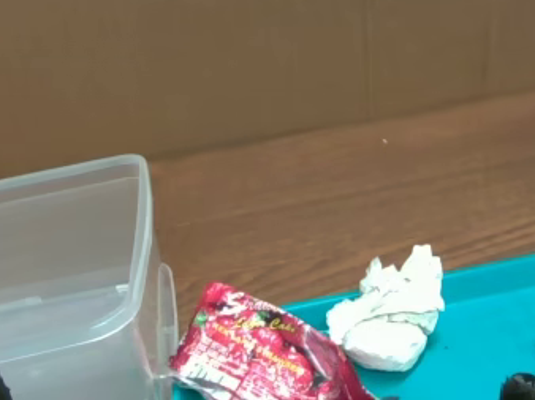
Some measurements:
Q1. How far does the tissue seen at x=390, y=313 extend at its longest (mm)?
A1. 79 millimeters

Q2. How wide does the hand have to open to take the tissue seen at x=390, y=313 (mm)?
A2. 48 millimeters

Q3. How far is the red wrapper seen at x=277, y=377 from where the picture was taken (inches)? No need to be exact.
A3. 11 inches

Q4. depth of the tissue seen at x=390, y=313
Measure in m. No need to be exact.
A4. 0.29 meters

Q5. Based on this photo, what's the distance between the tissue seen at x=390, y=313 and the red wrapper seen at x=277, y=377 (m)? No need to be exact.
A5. 0.07 meters

